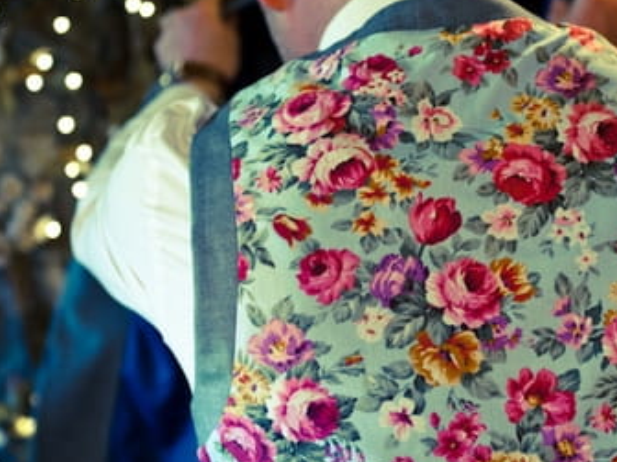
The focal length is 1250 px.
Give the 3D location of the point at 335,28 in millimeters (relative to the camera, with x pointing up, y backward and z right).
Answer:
(190, -1168, 25)

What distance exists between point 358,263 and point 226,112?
19cm

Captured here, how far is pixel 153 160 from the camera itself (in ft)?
3.69

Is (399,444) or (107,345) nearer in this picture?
(399,444)

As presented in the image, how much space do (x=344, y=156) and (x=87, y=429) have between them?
55 centimetres

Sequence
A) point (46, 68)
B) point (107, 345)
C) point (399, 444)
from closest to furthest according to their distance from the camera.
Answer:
1. point (399, 444)
2. point (107, 345)
3. point (46, 68)

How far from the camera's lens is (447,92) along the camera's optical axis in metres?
1.07

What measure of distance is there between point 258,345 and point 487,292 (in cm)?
20

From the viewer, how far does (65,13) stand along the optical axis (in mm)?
2022

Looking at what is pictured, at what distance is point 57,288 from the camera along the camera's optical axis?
82.2 inches

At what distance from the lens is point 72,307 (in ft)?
4.63

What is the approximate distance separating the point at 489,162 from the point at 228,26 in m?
0.53

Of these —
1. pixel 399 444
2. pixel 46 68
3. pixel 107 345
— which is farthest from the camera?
pixel 46 68

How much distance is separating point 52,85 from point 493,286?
120 cm

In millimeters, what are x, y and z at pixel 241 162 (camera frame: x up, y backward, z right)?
(59, -1080, -58)

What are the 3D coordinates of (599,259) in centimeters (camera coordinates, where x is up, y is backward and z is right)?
(-2, -105, 25)

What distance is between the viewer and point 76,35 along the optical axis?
6.66 ft

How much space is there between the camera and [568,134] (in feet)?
3.50

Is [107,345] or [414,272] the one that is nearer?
[414,272]

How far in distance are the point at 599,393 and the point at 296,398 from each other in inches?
10.0

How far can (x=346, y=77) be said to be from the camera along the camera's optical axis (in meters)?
1.09

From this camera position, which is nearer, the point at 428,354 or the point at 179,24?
the point at 428,354

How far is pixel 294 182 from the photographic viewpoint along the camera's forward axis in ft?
3.46
